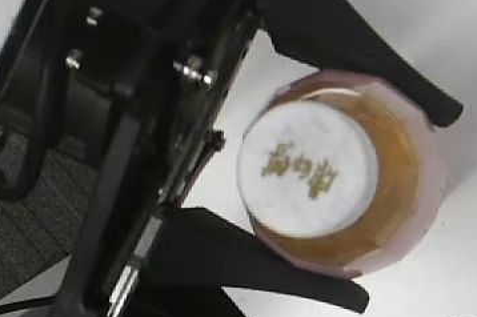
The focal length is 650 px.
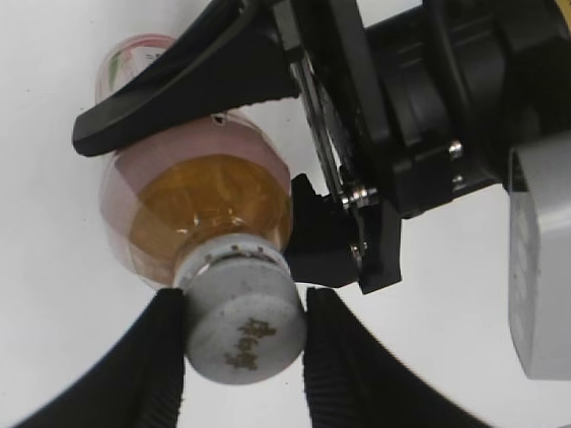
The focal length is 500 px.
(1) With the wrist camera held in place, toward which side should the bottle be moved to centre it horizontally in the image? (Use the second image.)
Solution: right
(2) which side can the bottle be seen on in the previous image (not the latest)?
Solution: right
